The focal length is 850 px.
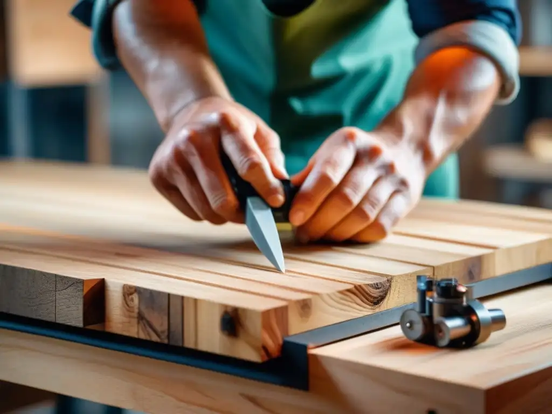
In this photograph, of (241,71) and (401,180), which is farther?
(241,71)

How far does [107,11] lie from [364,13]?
41 centimetres

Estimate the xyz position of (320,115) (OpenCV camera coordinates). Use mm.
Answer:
(74, -152, 1420)

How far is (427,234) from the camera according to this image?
103 cm

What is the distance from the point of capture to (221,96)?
107 centimetres

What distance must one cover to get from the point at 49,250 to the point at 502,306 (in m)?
0.48

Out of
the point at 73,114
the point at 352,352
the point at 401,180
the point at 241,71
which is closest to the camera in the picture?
the point at 352,352

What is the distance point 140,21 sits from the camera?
4.03 feet

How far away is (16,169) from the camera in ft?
5.60

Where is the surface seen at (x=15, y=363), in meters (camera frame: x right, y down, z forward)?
(-0.26, 0.16, 0.85)

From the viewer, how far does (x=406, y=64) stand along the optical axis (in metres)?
1.50

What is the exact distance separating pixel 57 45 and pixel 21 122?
1.35 ft

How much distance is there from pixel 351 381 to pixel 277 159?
1.20 ft

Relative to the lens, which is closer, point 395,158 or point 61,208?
point 395,158

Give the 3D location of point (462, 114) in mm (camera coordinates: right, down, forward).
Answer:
(248, -123, 1131)

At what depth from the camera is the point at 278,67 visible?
1.40m

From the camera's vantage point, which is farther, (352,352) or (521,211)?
(521,211)

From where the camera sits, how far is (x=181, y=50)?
1159 mm

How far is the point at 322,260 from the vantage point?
0.89 m

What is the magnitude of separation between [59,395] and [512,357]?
2.95 ft

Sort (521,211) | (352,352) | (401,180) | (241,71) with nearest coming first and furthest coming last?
(352,352) < (401,180) < (521,211) < (241,71)

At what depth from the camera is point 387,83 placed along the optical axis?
1460mm

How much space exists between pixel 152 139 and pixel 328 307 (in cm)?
264
